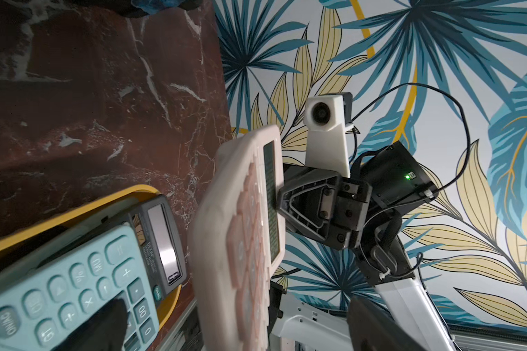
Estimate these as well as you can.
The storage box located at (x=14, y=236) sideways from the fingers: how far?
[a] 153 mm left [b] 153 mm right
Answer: a
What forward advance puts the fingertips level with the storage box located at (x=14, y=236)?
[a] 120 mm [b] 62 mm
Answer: b
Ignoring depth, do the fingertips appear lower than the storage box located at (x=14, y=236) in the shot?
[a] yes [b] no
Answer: a
